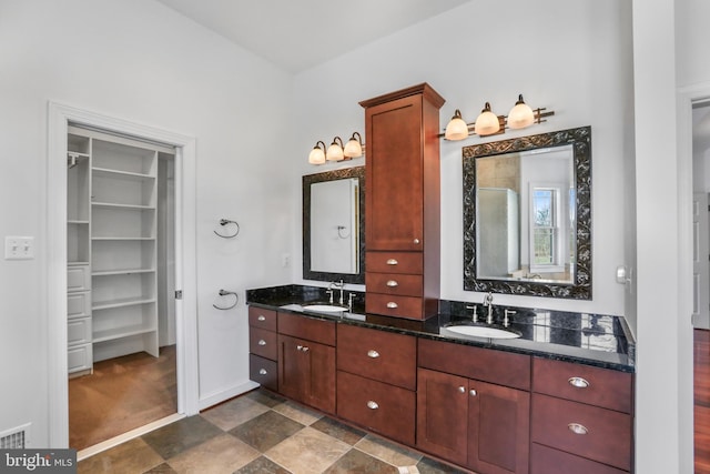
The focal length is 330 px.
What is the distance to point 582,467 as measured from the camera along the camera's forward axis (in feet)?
4.77

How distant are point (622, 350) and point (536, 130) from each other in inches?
51.0

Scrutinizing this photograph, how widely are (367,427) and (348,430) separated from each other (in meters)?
0.25

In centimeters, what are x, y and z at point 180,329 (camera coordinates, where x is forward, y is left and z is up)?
(250, 131, -69)

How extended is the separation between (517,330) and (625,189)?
0.95m

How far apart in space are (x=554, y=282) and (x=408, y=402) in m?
1.11

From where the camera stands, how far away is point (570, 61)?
1.96 metres

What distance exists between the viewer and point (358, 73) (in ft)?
9.52

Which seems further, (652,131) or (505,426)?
(505,426)

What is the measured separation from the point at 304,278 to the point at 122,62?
2.12 meters

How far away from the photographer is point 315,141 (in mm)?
3184

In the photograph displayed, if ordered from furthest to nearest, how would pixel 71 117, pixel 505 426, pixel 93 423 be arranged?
pixel 93 423
pixel 71 117
pixel 505 426

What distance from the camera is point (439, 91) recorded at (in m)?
2.44

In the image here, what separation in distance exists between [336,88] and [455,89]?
1142 mm

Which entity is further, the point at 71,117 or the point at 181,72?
the point at 181,72

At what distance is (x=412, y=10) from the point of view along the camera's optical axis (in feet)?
7.88

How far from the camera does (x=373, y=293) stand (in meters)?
2.38

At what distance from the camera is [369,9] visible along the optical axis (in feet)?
7.82

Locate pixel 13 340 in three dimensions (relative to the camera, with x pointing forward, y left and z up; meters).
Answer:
(1.75, 1.78, -0.54)

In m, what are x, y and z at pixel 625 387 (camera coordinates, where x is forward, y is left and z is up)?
(1.37, -1.11, -0.62)

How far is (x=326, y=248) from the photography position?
304 centimetres

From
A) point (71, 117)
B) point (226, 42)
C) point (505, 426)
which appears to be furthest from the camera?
point (226, 42)

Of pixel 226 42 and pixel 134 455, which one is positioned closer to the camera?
pixel 134 455
